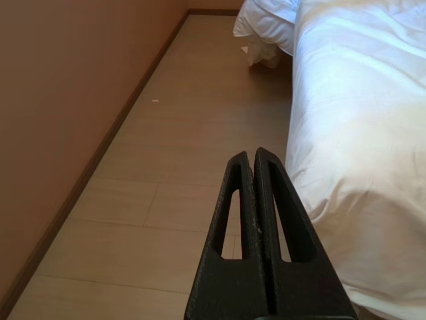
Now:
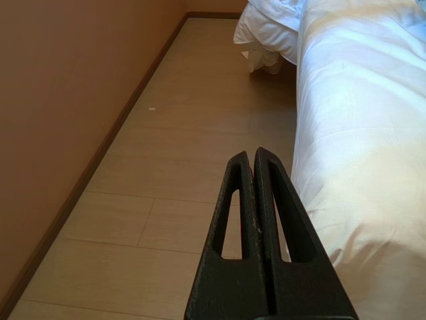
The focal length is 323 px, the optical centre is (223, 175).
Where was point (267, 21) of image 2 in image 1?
[265, 14]
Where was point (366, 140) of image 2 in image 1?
[350, 109]
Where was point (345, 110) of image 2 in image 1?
[333, 85]
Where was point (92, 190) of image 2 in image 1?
[99, 176]
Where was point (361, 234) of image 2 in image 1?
[344, 185]
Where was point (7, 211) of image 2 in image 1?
[22, 190]
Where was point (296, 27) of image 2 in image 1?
[292, 19]
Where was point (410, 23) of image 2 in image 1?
[396, 11]
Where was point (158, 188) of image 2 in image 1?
[161, 173]
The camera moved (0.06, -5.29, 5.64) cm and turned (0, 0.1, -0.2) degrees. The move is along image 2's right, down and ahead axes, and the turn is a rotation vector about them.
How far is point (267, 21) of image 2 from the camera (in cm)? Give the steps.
In image 1: (265, 14)
Lens distortion: small
With the camera's turn undone = (265, 14) rotated by (0, -0.1, 0.2) degrees = (265, 14)
Parallax in y = 14 - 21 = -7 px, too small to triangulate
Estimated depth ~ 114.0 cm
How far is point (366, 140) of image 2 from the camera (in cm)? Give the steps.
In image 1: (350, 109)
Lens distortion: small
With the camera's turn undone = (350, 109) rotated by (0, -0.1, 0.2) degrees = (350, 109)
Parallax in y = 109 - 140 = -31 px
Pixels from centre = 109 - 175 = -66 px
Depth = (focal length * move down - pixels from centre * move ahead) / parallax = (323 * (-5.29) - (-66) * 5.64) / (-31) = (-1708.67 - (-372.24)) / (-31) = -1336.43 / (-31) = 43.1 cm
